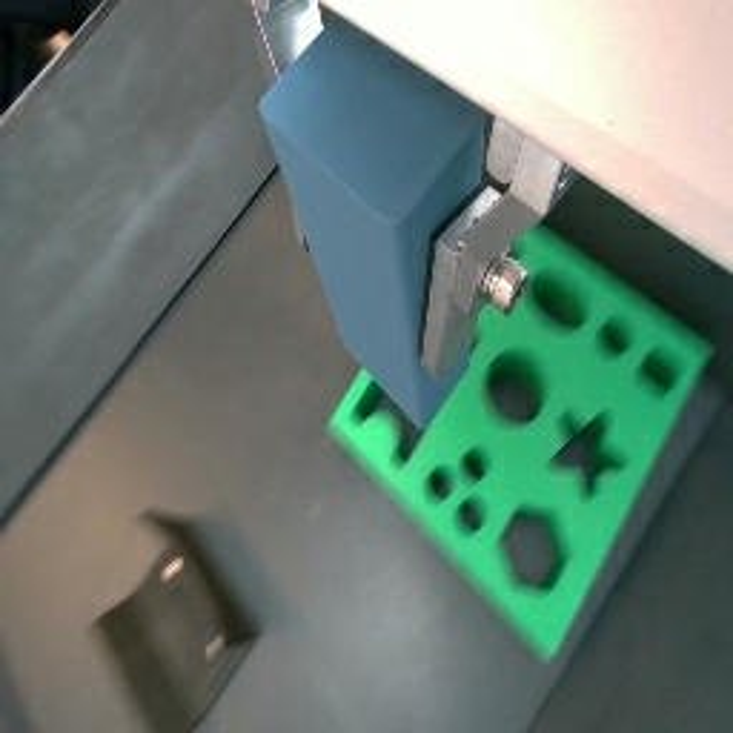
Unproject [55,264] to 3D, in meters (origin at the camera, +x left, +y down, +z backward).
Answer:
(0.333, -0.084, -0.488)

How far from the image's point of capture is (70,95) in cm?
47.4

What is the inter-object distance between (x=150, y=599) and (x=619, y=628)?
1.414 ft

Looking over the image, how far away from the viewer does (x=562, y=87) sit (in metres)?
0.06

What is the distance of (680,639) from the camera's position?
32.3cm

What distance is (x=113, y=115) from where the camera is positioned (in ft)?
1.61

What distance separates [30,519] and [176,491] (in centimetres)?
18.4

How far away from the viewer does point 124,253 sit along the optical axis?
0.51 meters

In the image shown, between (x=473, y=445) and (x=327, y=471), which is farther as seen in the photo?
(x=327, y=471)

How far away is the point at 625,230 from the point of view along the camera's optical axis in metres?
0.39

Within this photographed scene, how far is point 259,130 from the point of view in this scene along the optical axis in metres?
0.54

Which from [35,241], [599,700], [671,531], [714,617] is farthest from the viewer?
[35,241]

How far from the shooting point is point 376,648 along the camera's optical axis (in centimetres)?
40.3

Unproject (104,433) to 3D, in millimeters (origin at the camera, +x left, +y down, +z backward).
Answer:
(294, 59, -514)

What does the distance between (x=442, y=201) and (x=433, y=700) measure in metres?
0.37

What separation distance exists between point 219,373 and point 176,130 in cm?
21.8

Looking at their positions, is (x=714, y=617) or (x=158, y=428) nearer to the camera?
(x=714, y=617)

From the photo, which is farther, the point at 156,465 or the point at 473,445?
the point at 156,465

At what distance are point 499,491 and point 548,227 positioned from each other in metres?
0.21

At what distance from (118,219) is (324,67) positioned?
18.70 inches

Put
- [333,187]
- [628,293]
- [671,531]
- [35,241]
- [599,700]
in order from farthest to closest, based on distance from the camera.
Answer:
[35,241], [628,293], [671,531], [599,700], [333,187]

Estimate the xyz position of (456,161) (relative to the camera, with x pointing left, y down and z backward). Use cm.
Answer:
(-2.3, -3.5, -10.2)

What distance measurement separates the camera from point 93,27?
47.7cm
